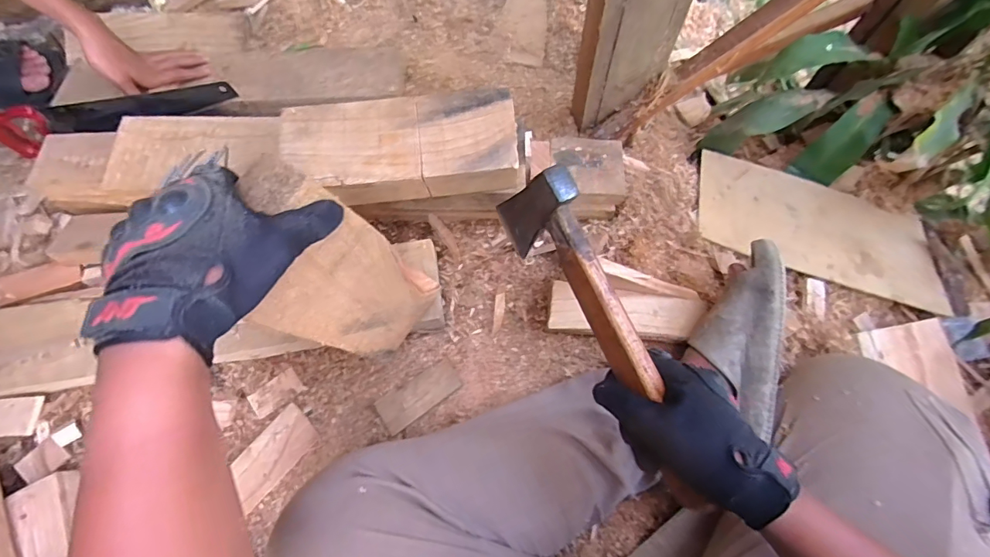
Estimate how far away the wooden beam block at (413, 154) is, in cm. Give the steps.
Opposite edges: (280, 152), (517, 129)
Physical span ≈ 30.2 cm
Span in pixels = √((517 - 280)² + (152 - 129)²) = 238 px
Focal length ≈ 450 px
Depth = focal length × physical span / span in pixels = 450 × 30.2 / 238 = 57.1 cm
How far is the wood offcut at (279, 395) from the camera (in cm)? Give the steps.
Opposite edges: (251, 409), (298, 377)
Physical span ≈ 7.7 cm
Span in pixels = √((298 - 251)² + (409 - 377)²) = 57 px
Depth = focal length × physical span / span in pixels = 450 × 7.7 / 57 = 60.8 cm
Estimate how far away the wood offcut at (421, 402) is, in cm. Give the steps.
Opposite edges: (381, 422), (457, 371)
Physical span ≈ 12.1 cm
Span in pixels = √((457 - 381)² + (422 - 371)²) = 92 px
Depth = focal length × physical span / span in pixels = 450 × 12.1 / 92 = 59.2 cm
